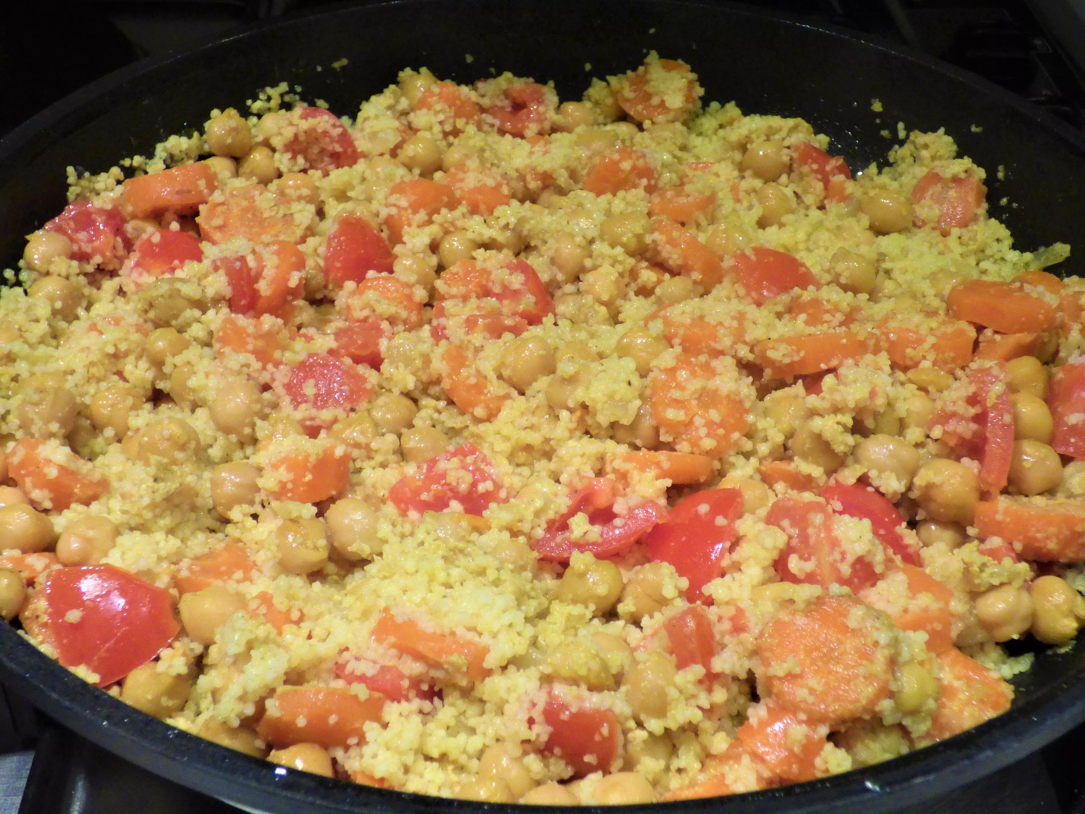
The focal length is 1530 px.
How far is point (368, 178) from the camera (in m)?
0.387
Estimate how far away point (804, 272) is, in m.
0.361
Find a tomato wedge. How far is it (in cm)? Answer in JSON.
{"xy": [101, 619], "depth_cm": 29.2}
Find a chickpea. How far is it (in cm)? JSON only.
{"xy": [1056, 610], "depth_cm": 30.1}
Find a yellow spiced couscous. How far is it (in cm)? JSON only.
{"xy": [555, 441], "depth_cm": 32.7}
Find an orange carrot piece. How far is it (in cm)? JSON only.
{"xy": [320, 717], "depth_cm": 27.8}
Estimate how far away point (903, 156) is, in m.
0.398
